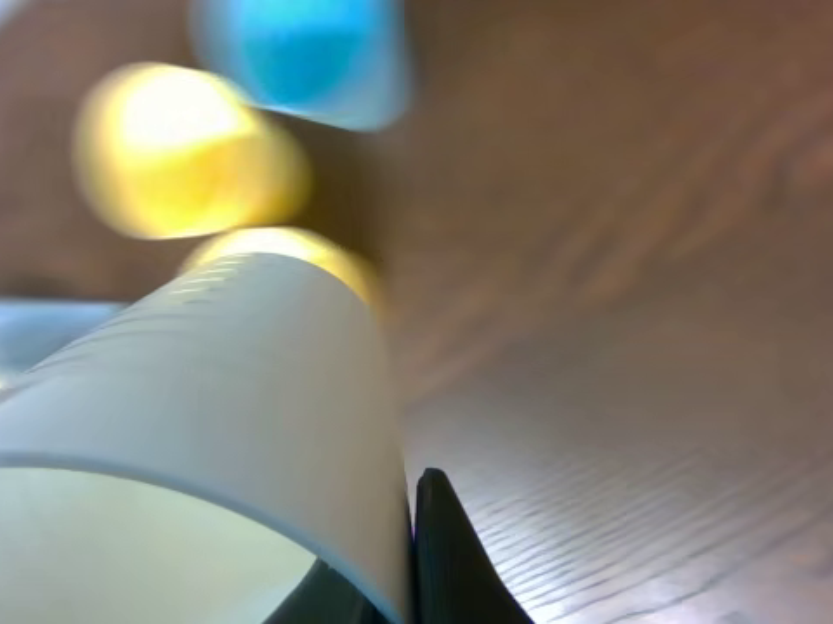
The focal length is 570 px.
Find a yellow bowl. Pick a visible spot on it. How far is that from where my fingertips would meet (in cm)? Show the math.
Where the fingertips would meet: at (398, 516), depth ≈ 9.5 cm
Yellow bowl: at (190, 167), depth ≈ 26.2 cm
Ahead = object depth - fingertip depth = 26.2 - 9.5 = 16.7 cm
Right of the fingertips ≈ -9.7 cm
Down from the fingertips ≈ -10.1 cm
Straight-line distance = √(ahead² + right² + down²) = √(16.7² + (-9.7)² + (-10.1)²) = 21.8 cm
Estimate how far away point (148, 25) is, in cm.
33.1
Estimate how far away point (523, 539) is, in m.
0.314
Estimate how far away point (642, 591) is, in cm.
30.3
